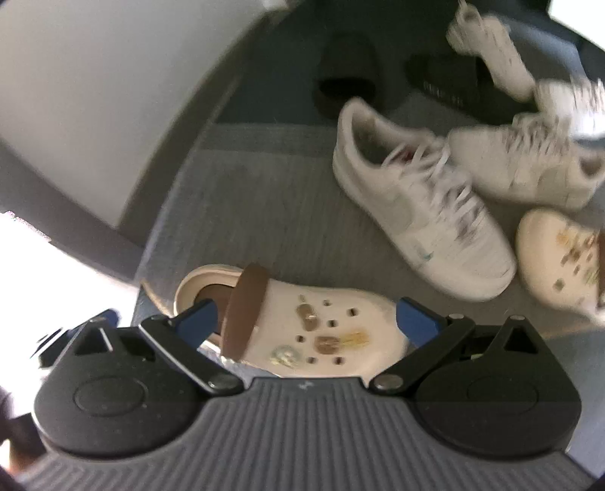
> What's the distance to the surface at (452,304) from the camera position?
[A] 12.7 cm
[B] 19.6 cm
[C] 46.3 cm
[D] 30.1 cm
[D] 30.1 cm
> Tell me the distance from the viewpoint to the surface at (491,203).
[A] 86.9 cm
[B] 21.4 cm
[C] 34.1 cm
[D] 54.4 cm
[C] 34.1 cm
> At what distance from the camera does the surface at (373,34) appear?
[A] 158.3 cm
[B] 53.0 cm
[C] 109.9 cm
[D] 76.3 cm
[B] 53.0 cm
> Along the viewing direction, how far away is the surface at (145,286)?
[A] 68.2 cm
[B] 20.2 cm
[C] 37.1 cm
[C] 37.1 cm
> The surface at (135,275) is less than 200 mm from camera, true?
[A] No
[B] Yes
[A] No
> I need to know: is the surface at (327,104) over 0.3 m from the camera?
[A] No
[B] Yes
[B] Yes
